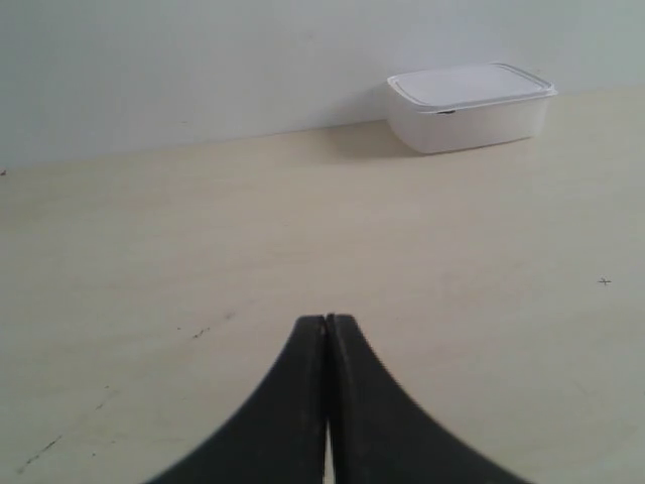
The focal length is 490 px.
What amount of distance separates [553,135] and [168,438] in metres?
0.561

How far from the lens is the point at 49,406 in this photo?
1.074 feet

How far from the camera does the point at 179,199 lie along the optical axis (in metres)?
0.546

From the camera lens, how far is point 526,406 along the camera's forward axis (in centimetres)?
30.9

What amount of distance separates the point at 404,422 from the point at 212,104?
2.028 feet

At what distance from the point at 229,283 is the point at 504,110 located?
0.383 metres

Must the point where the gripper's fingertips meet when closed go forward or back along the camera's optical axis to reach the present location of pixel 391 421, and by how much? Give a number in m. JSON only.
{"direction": "back", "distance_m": 0.047}

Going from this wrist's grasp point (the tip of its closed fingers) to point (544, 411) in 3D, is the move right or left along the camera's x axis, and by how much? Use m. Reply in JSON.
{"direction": "right", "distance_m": 0.134}

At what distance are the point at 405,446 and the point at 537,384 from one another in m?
0.295

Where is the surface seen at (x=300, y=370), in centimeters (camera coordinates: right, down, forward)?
(-0.4, 2.7, 8.9)

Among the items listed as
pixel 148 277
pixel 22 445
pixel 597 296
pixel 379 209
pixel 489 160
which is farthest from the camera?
pixel 489 160

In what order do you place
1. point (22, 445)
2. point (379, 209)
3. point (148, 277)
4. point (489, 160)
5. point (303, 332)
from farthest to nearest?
point (489, 160) → point (379, 209) → point (148, 277) → point (22, 445) → point (303, 332)

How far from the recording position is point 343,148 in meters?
0.635

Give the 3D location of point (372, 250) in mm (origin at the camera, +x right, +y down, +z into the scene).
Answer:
(47, 28, 449)

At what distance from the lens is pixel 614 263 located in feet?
1.370

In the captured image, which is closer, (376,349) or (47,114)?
(376,349)

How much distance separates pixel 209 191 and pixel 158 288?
165mm

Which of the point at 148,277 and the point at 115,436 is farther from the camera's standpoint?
the point at 148,277

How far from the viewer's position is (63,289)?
0.427 m

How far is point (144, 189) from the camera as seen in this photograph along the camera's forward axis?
570mm

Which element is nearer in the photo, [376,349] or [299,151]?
[376,349]

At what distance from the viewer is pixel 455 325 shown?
0.369 meters

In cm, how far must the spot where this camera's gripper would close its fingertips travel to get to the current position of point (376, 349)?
24.3

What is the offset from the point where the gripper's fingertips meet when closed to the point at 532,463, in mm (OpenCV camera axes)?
(116, 103, 159)

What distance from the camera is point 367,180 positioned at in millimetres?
559

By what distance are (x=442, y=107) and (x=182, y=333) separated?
1.229 ft

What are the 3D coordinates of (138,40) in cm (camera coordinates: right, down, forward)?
(-21.2, -20.8, 58.3)
